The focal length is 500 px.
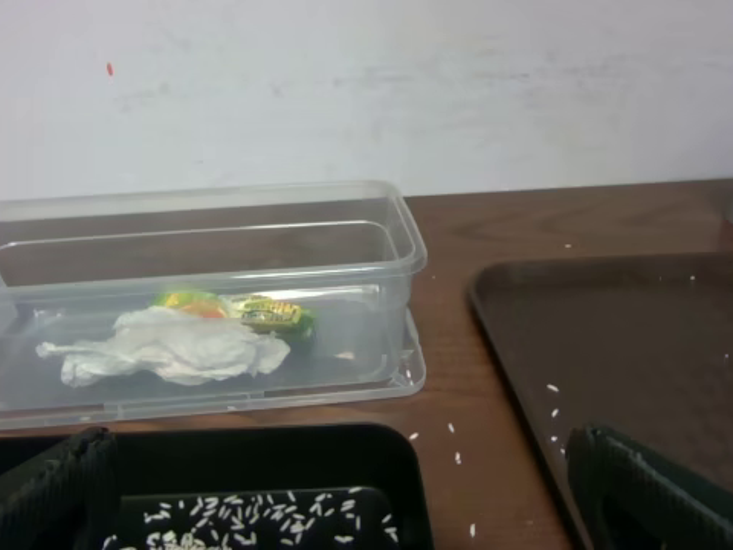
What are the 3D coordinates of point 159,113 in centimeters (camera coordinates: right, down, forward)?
(-22.5, -17.5, 52.5)

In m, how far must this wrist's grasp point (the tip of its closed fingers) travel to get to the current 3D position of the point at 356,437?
0.168

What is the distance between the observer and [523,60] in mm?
547

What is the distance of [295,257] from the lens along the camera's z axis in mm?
402

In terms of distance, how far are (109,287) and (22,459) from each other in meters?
0.099

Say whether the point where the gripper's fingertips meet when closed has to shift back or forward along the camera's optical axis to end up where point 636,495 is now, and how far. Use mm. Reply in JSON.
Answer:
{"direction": "back", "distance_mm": 22}

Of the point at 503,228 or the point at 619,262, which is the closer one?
the point at 619,262

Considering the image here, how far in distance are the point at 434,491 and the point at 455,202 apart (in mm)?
391

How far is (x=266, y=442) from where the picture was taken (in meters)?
0.254

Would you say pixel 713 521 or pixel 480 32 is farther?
pixel 480 32

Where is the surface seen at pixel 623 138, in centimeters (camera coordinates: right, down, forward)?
(30.7, -16.4, 60.8)

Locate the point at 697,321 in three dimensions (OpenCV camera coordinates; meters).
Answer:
(0.257, 0.036, 0.398)

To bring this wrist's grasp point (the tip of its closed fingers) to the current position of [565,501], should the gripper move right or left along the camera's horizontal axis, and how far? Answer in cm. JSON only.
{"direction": "right", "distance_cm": 10.9}

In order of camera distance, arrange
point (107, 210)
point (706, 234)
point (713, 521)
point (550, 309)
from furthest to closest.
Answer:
point (706, 234) → point (550, 309) → point (107, 210) → point (713, 521)

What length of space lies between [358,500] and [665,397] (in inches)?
8.30

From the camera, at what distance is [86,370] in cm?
30.3

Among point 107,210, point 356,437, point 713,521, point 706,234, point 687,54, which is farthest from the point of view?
point 687,54

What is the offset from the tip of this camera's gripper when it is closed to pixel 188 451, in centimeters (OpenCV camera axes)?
(-8.7, 5.8, 15.9)

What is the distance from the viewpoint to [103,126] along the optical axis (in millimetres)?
524

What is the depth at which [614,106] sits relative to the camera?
0.587m

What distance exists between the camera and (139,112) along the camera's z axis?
0.522 metres

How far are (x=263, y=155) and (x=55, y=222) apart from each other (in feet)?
0.825

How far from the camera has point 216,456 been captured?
0.256 metres

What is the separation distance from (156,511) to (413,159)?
0.455 m

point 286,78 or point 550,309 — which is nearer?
point 550,309

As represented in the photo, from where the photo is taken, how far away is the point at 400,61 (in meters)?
0.532

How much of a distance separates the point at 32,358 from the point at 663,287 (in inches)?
19.21
